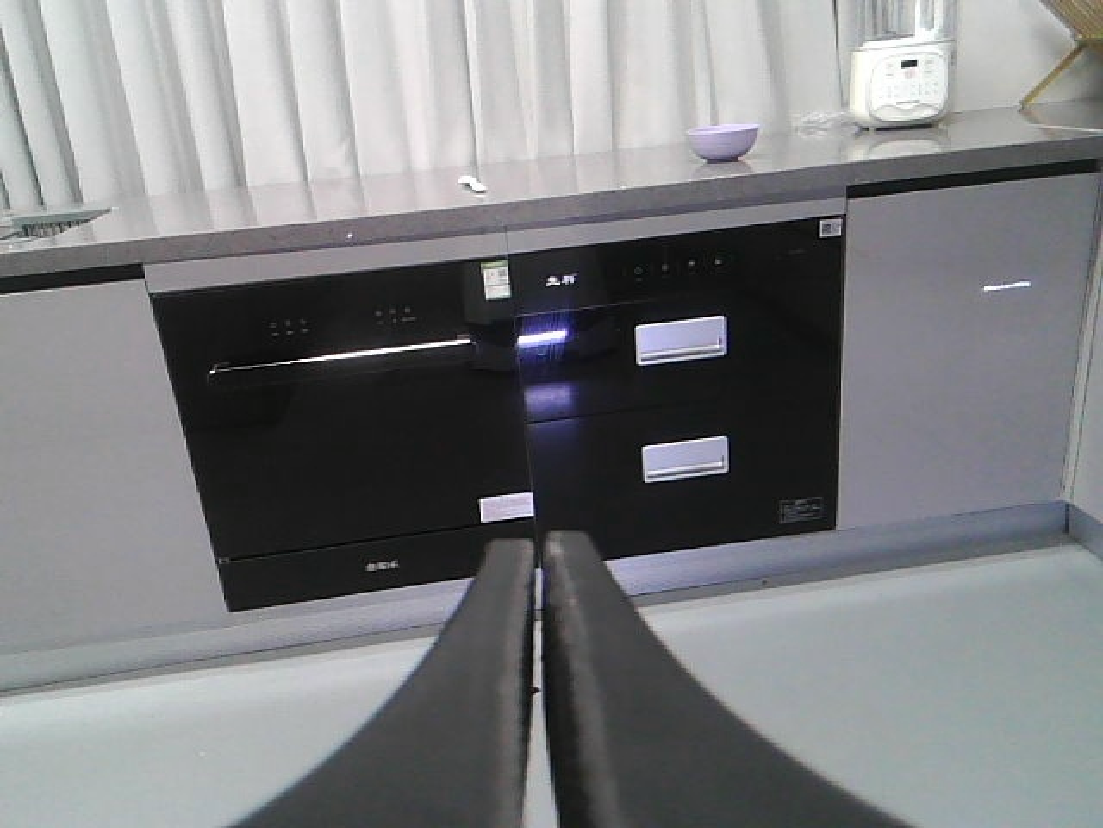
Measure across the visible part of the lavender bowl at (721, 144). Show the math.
Physical span ≈ 11.5 cm
Edge pixels: (690, 144), (754, 144)
Span in the image = 754 − 690 = 64 px
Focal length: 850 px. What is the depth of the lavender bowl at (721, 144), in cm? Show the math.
Depth = focal length × physical span / span in the image = 850 × 11.5 / 64 = 152.7 cm
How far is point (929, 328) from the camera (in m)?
1.564
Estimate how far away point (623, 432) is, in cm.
157.6
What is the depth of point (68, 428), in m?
1.449
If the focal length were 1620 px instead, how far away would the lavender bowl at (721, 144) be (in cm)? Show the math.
Depth = focal length × physical span / span in the image = 1620 × 11.5 / 64 = 291.1 cm
